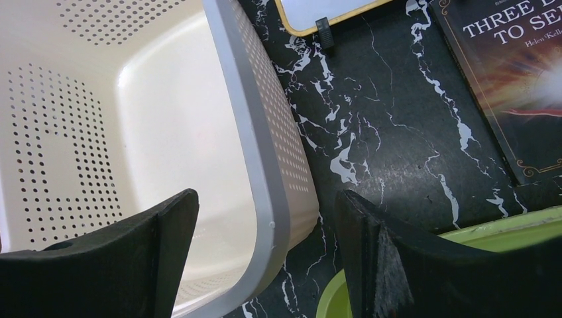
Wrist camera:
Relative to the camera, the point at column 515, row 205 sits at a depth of 26.7 cm.
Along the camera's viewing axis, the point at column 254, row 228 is 34.4 cm out.
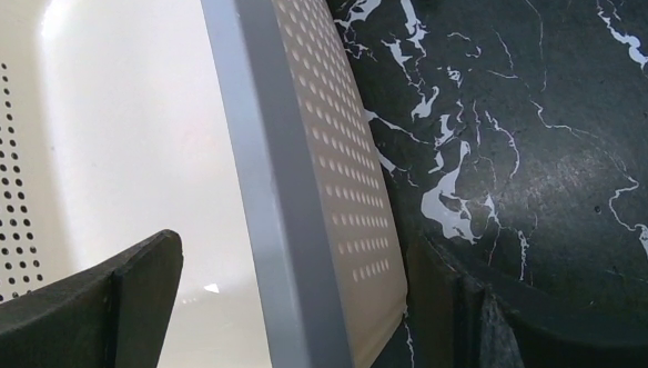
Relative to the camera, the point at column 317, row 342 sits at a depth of 11.2 cm.
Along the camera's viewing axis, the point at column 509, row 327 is 7.6 cm out.
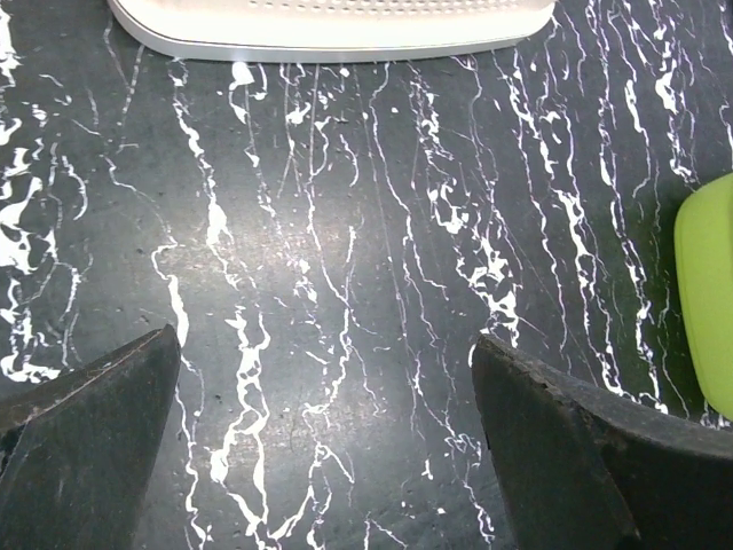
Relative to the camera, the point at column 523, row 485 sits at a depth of 11.2 cm.
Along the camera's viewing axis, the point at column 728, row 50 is 58.3 cm out.
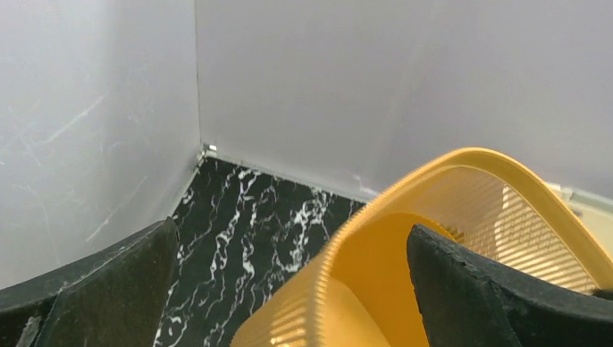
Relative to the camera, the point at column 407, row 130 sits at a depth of 74.7 cm.
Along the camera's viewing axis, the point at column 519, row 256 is 33.5 cm out.
